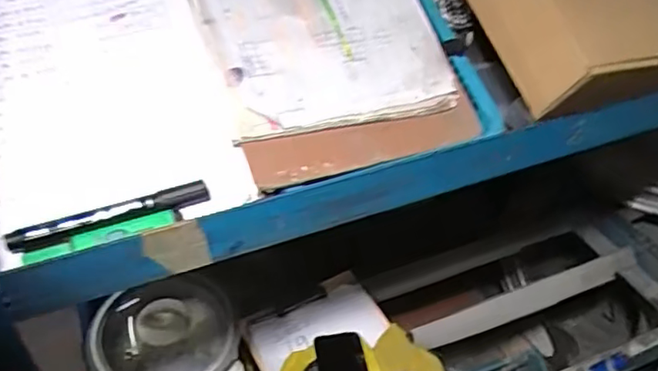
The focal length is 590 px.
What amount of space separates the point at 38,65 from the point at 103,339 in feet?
1.688

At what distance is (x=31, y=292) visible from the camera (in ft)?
1.362

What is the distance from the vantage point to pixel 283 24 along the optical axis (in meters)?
0.535

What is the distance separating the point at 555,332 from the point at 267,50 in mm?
1470

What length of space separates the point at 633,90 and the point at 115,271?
18.66 inches

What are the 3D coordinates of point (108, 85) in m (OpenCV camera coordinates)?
(-0.181, -0.082, 0.479)

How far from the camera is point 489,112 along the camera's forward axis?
0.570m

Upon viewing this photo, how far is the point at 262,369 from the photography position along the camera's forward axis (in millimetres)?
965

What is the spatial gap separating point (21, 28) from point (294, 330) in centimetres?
68.5

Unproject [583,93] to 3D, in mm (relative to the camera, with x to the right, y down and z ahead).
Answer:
(214, -77, 504)

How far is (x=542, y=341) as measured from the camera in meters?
1.711

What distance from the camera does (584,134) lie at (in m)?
0.568

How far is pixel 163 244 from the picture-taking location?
43.4 cm

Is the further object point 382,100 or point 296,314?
point 296,314

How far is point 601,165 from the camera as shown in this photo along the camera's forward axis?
4.284 feet

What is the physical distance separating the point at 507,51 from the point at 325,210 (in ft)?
0.809

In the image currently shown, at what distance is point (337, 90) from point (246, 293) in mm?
762

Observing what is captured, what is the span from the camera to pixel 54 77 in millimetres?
482

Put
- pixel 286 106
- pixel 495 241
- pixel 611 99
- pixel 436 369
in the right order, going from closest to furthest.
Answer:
1. pixel 286 106
2. pixel 611 99
3. pixel 436 369
4. pixel 495 241

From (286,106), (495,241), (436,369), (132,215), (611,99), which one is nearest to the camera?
(132,215)

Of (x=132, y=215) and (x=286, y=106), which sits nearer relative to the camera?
(x=132, y=215)

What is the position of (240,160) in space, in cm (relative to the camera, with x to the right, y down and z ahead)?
(-7.1, -2.0, 47.8)

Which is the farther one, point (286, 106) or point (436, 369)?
point (436, 369)
